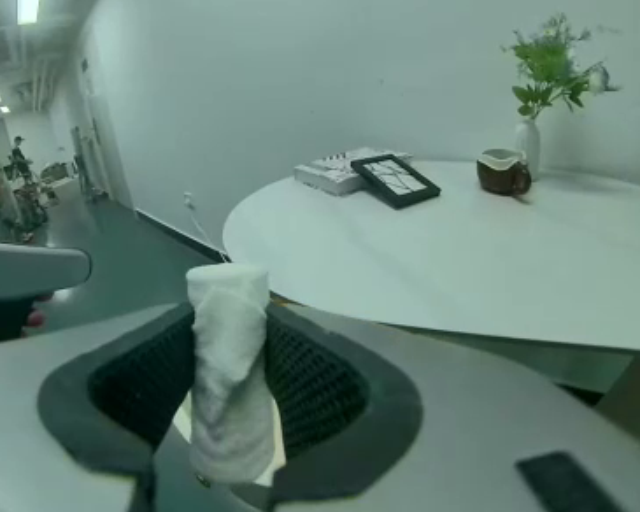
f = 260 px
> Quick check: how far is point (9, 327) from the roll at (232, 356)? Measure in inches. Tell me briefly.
As the crow flies, point (9, 327) to the roll at (232, 356) is 6.1 inches.
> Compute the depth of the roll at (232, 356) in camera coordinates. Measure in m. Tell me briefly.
Along the camera's viewing axis, the roll at (232, 356) is 0.099 meters out.
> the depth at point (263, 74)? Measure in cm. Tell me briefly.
In this image, the depth of point (263, 74) is roughly 79.5 centimeters.
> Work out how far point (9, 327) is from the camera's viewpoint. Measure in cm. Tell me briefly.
Along the camera's viewing axis, point (9, 327) is 10.0 centimeters out.
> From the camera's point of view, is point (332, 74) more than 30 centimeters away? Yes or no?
yes
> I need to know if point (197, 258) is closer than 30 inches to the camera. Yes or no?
no
